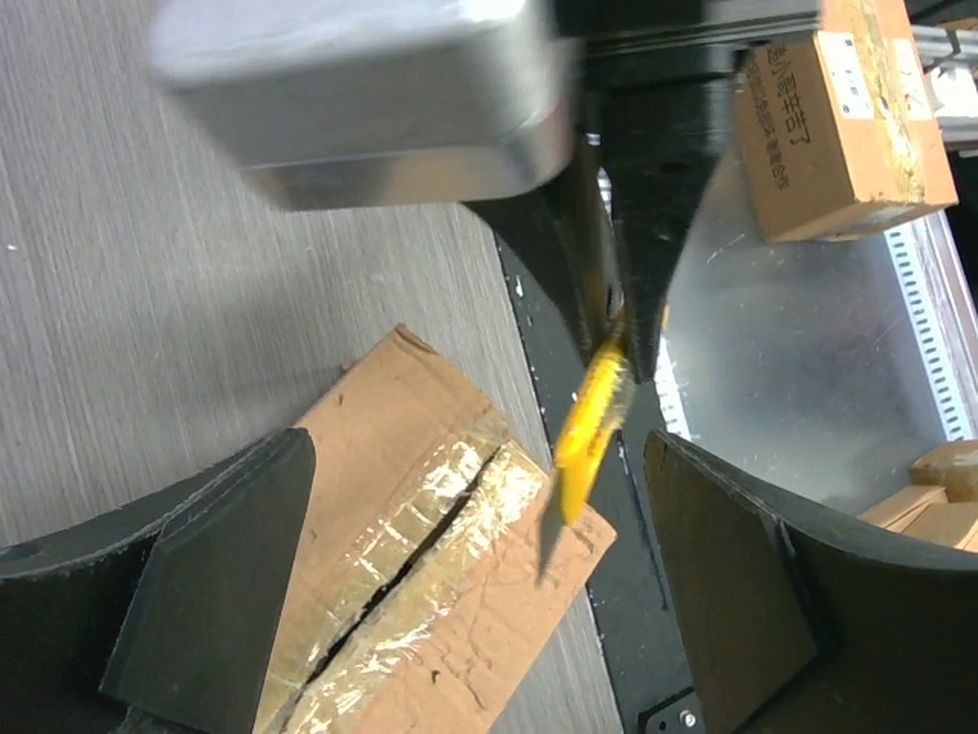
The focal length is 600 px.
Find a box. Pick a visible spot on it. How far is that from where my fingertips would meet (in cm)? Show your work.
Where the fingertips would meet: pixel (476, 444), depth ≈ 14.9 cm
Box: pixel (836, 126), depth ≈ 48.1 cm
Forward = object depth - fingertip depth = 48.1 - 14.9 = 33.2 cm
Right of the fingertips ≈ 28.4 cm
Down from the fingertips ≈ -21.6 cm
Straight-line distance = sqrt(forward^2 + right^2 + down^2) = sqrt(33.2^2 + 28.4^2 + (-21.6)^2) = 48.7 cm
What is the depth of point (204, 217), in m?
0.367
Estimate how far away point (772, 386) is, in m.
0.537
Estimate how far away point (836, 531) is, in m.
0.085
